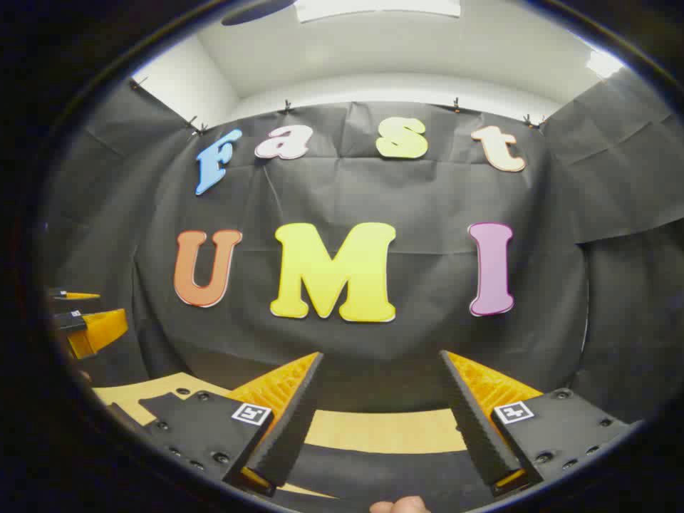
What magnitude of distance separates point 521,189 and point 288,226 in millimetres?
961

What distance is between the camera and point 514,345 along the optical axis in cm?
54.3

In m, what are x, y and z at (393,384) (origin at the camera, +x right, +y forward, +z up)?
(0.142, 0.590, -0.448)

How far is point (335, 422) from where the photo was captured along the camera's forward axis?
0.55 metres

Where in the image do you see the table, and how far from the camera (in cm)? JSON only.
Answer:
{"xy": [380, 431], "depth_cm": 48.2}

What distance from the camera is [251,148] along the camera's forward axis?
35.85 inches

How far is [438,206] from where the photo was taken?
748 mm

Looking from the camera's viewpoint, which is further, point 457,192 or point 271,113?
point 271,113

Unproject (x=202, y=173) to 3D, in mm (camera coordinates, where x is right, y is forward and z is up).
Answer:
(-698, 896, 450)

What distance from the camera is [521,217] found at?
0.67 meters

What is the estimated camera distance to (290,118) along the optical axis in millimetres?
968

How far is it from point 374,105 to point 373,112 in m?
0.09

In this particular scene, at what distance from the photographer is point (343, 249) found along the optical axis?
0.73 m

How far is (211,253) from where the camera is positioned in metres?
0.74

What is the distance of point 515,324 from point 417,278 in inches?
15.47

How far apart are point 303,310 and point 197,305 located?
405 millimetres

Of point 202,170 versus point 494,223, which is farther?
point 202,170

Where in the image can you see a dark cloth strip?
(380, 473)
